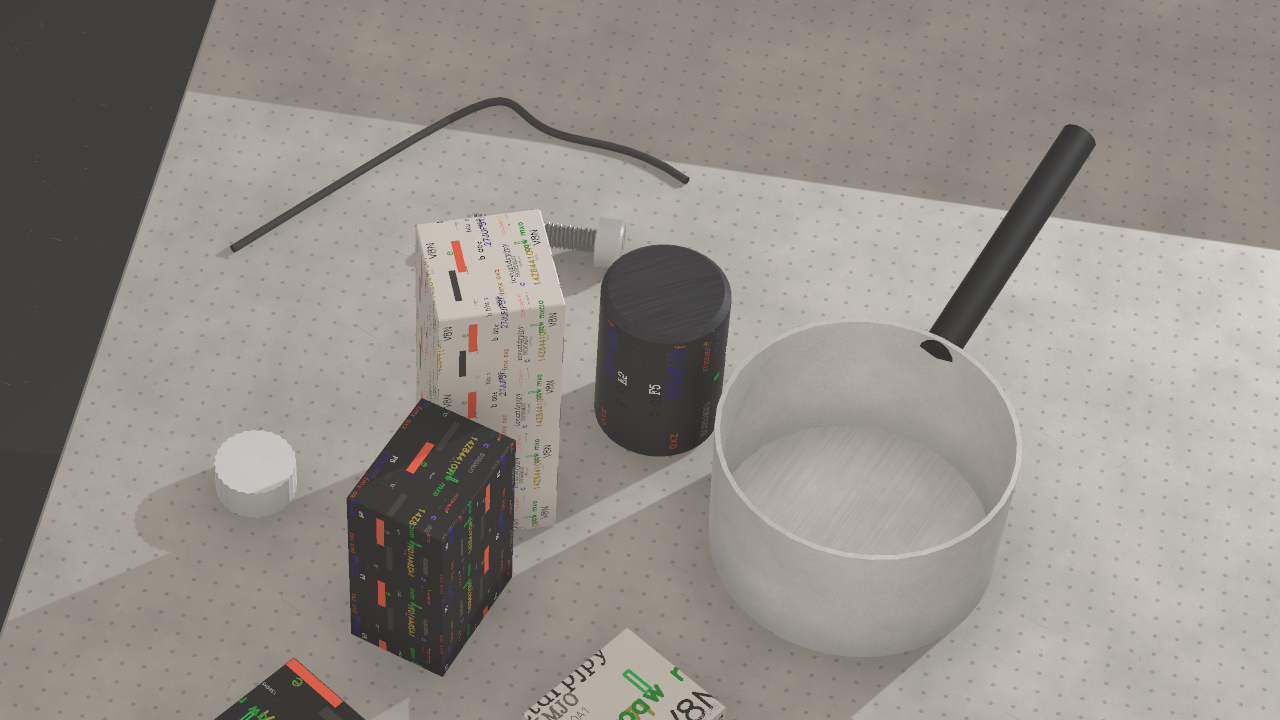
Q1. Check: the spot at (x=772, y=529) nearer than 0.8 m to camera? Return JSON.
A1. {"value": false}

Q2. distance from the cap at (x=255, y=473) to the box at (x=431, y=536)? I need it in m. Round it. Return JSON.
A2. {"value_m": 0.2}

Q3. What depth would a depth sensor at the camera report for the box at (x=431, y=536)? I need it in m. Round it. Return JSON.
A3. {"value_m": 1.8}

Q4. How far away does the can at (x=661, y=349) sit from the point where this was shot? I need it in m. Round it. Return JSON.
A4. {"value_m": 1.9}

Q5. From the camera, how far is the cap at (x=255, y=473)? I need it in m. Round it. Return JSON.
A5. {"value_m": 1.9}

